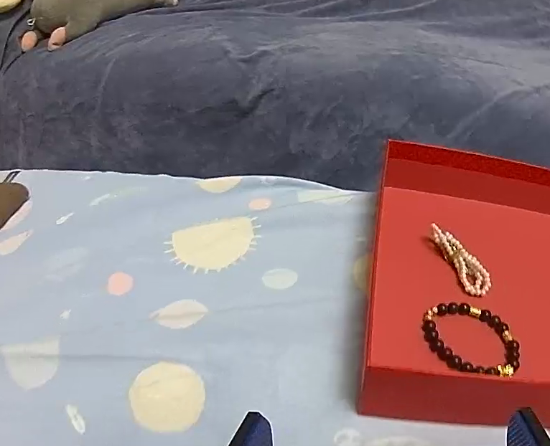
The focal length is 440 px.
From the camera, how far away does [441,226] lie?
0.356 m

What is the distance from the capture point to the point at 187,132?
85.2 centimetres

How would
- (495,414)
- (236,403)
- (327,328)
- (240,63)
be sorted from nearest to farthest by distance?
(495,414) < (236,403) < (327,328) < (240,63)

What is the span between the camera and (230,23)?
93.0cm

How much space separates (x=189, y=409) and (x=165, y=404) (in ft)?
0.050

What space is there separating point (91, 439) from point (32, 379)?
6.5 cm

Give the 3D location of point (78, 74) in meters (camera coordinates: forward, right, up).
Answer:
(0.863, -0.437, 0.331)

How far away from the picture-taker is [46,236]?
358 mm

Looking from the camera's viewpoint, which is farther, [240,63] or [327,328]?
[240,63]

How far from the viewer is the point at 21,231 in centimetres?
36.8

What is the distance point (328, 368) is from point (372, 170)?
0.586 meters

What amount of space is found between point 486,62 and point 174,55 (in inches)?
23.70

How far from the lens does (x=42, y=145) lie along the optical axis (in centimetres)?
93.0

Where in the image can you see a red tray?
(533, 404)

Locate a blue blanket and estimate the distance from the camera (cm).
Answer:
[390,42], 81.9 cm

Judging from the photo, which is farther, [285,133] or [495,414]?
[285,133]

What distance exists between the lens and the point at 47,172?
1.495ft

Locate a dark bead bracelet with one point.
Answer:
[470, 340]

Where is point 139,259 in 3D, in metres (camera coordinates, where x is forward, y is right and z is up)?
(0.329, -0.104, -0.024)

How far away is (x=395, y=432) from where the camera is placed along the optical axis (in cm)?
21.1
